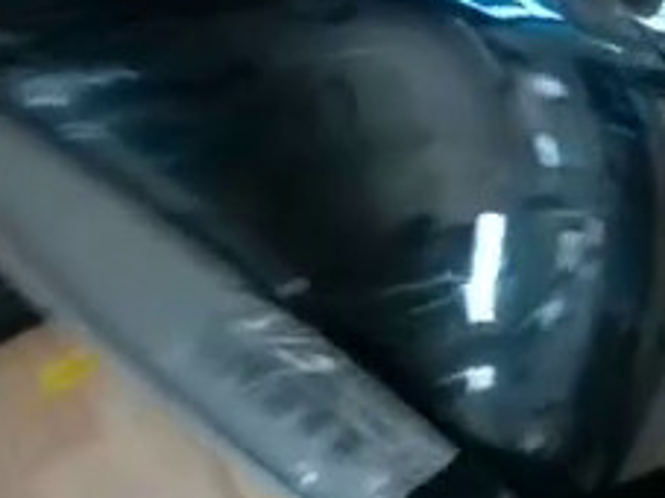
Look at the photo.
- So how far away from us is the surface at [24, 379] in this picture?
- roughly 591 mm
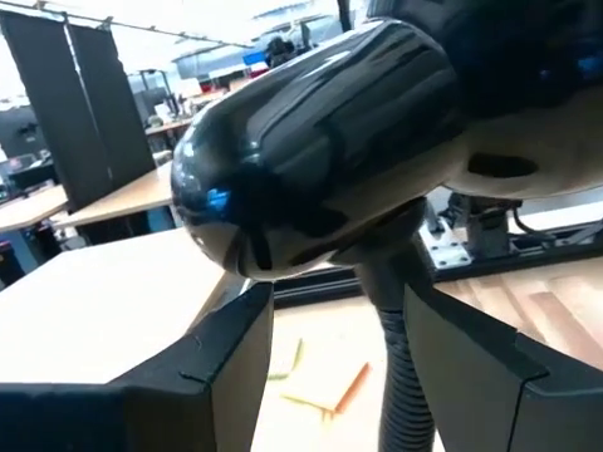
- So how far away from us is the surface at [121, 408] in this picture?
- roughly 35 mm
